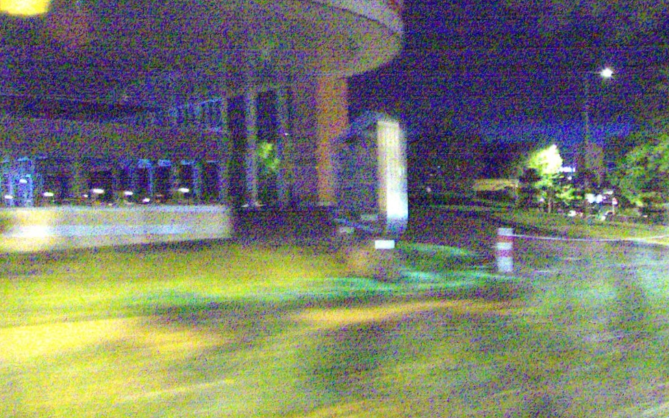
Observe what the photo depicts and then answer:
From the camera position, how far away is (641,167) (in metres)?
52.1

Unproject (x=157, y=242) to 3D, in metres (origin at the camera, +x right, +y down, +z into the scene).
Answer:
(-3.97, 0.73, 15.41)

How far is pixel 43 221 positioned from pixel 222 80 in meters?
42.7

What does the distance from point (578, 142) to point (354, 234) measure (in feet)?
103

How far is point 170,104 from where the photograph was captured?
6960 cm

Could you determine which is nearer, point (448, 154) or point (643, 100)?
point (643, 100)

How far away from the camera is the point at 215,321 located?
7946mm

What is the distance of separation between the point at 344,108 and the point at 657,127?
24066mm

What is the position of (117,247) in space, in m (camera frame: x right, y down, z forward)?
(-4.42, 0.77, 13.95)

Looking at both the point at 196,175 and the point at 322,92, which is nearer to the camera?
the point at 322,92

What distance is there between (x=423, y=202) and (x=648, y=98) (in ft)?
75.5

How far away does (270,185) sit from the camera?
64.2 m

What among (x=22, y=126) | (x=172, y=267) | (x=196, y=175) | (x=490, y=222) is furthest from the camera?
(x=196, y=175)

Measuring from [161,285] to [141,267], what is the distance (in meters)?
1.88

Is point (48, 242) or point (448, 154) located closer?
point (48, 242)

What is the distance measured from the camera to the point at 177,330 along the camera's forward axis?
23.9 feet

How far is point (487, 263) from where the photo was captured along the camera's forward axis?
48.0 feet

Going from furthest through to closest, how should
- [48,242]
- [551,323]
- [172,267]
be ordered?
[48,242], [172,267], [551,323]

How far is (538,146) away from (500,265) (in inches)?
2425

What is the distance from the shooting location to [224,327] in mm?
7516

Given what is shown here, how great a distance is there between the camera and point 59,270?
11.0m

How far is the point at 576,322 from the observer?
7.13m

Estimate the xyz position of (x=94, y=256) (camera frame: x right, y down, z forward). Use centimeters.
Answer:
(-444, 85, 1270)
